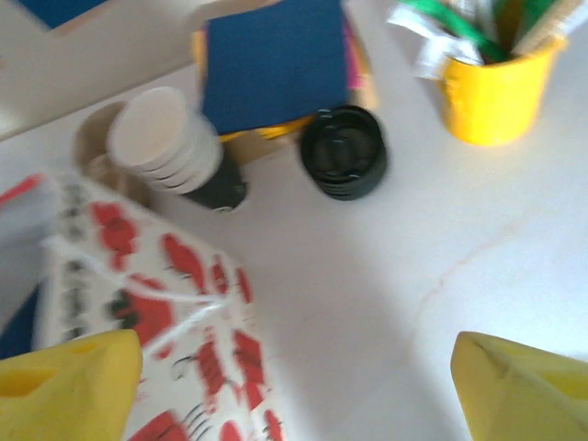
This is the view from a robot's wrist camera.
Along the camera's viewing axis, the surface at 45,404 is 6 cm out.
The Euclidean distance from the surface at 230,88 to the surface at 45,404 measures 44 cm.
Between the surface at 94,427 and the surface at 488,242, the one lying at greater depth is the surface at 488,242.
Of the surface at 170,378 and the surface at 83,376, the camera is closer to the surface at 83,376.
